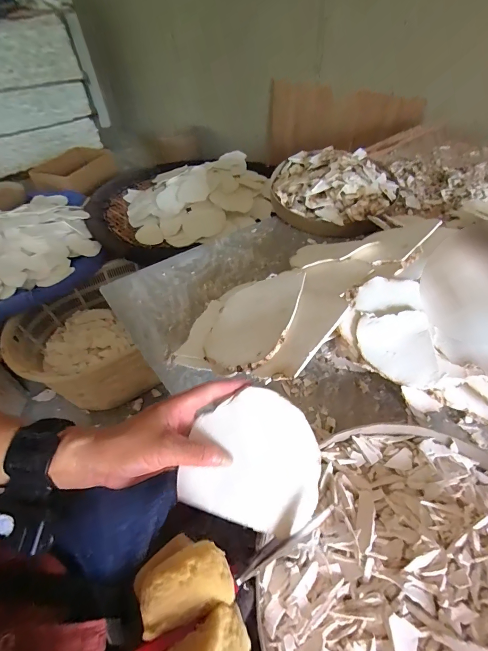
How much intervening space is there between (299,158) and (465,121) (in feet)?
2.07

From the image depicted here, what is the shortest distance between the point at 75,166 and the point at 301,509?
2097 millimetres

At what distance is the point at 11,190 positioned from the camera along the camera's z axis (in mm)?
1623

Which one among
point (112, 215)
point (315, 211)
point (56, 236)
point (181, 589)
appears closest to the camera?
point (181, 589)

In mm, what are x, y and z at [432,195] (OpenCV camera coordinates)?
(453, -311, 785)

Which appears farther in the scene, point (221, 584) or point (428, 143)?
point (428, 143)

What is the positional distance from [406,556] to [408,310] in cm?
27.0

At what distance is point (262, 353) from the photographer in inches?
15.94

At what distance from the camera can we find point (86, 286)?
114.4 centimetres

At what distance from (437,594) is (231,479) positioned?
0.20 metres

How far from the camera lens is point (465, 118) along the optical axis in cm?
101.5

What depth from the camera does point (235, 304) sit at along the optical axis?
50.4 centimetres

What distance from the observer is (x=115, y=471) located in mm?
262

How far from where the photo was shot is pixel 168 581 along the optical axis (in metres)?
0.21

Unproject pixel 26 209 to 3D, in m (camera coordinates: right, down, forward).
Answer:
(-0.810, -0.433, 1.216)

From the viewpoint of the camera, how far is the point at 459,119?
1.01 meters

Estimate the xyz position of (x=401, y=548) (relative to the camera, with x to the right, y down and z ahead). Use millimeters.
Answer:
(145, 205, 300)

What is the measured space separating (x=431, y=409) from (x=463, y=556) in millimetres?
170

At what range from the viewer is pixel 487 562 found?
0.28m

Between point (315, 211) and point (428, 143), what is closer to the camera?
point (315, 211)

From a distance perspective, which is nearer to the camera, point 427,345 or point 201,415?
point 201,415

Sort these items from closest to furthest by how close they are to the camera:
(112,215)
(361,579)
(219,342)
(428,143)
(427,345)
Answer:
(361,579) → (427,345) → (219,342) → (428,143) → (112,215)

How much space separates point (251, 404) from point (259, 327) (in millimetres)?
141
